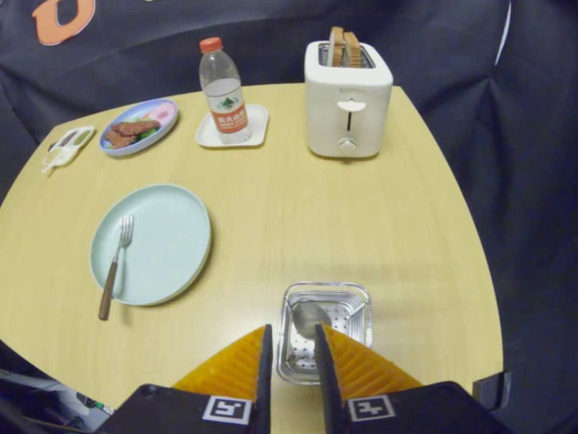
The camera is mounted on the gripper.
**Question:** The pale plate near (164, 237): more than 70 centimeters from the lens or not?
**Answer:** No

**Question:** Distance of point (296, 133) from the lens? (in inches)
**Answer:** 18.9 inches

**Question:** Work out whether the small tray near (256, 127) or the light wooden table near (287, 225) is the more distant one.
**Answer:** The small tray

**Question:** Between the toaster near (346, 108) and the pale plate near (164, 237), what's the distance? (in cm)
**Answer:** 33.0 centimeters

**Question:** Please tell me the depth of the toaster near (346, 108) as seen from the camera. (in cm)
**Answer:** 32.3 centimeters

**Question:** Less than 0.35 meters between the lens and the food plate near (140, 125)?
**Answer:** No

